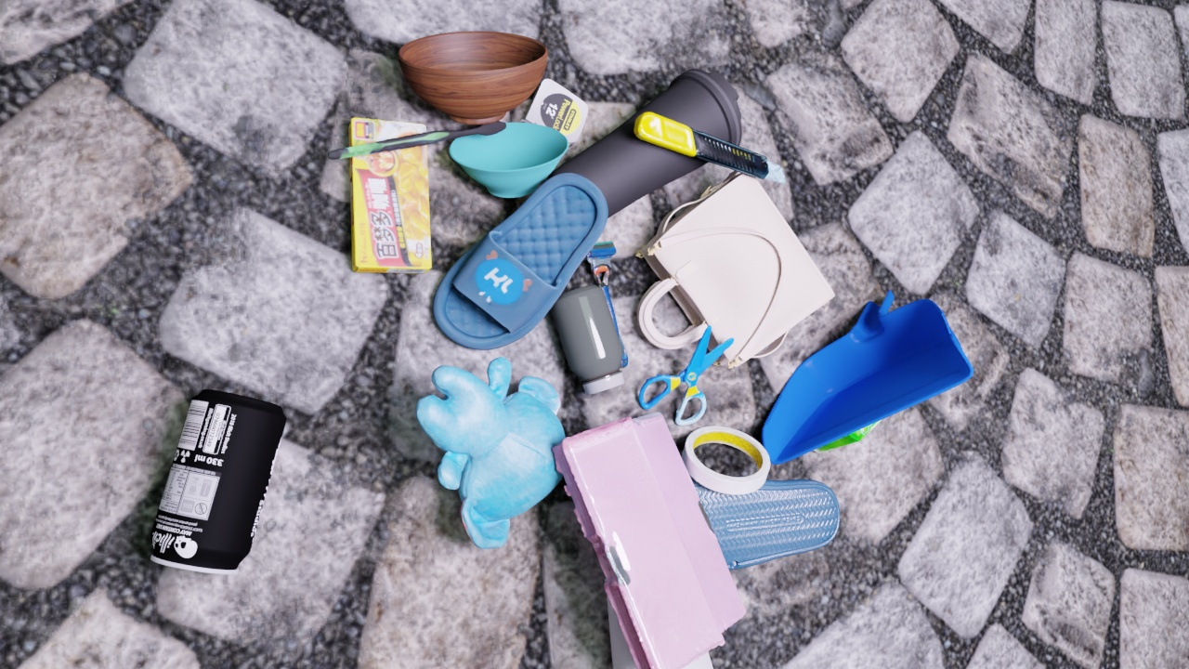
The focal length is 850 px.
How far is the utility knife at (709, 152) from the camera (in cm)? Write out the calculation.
Opposite edges: (635, 121), (785, 178)
Real size across the view ≈ 17.0 cm
Apparent size = √((785 - 635)² + (178 - 121)²) = 160 px
Depth = focal length · real size / apparent size = 850 · 17.0 / 160 = 90.3 cm
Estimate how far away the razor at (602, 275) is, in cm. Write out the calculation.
Opposite edges: (607, 241), (622, 367)
Real size across the view ≈ 13.9 cm
Apparent size = √((622 - 607)² + (367 - 241)²) = 127 px
Depth = focal length · real size / apparent size = 850 · 13.9 / 127 = 93.0 cm
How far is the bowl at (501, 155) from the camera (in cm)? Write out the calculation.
Opposite edges: (465, 172), (568, 142)
Real size across the view ≈ 11.1 cm
Apparent size = √((568 - 465)² + (172 - 142)²) = 107 px
Depth = focal length · real size / apparent size = 850 · 11.1 / 107 = 88.2 cm
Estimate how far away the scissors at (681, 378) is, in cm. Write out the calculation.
Opposite edges: (711, 331), (675, 413)
Real size across the view ≈ 9.8 cm
Apparent size = √((711 - 675)² + (413 - 331)²) = 90 px
Depth = focal length · real size / apparent size = 850 · 9.8 / 90 = 92.6 cm
